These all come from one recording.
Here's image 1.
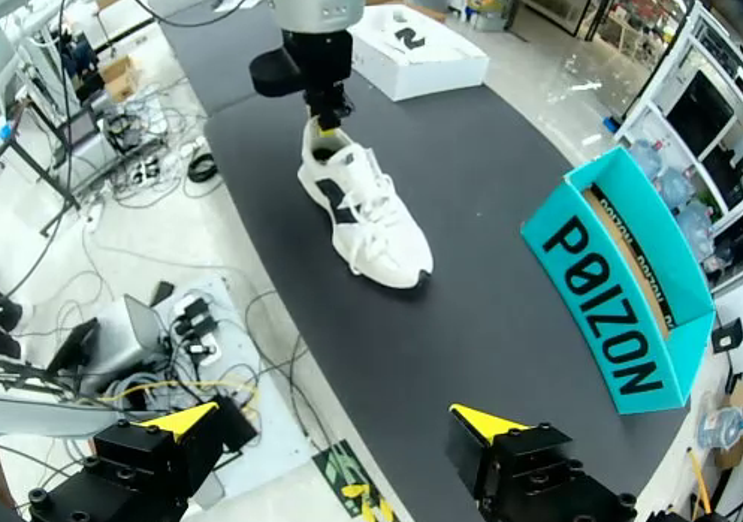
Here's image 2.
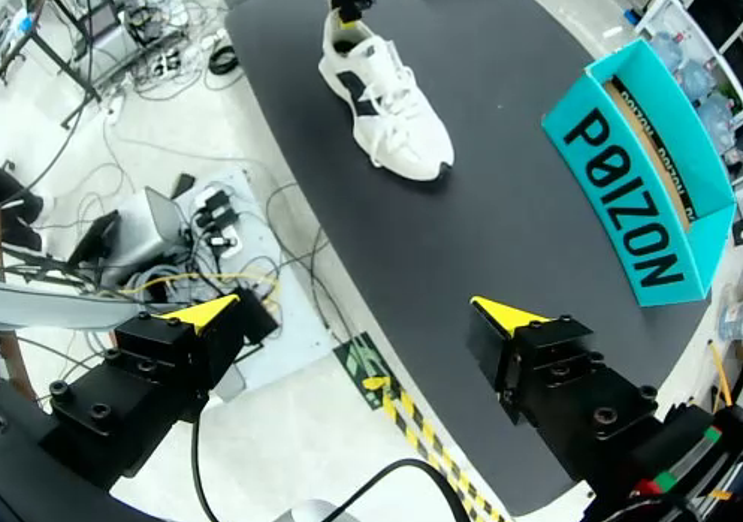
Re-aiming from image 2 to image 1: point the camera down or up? up
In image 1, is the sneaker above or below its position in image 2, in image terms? below
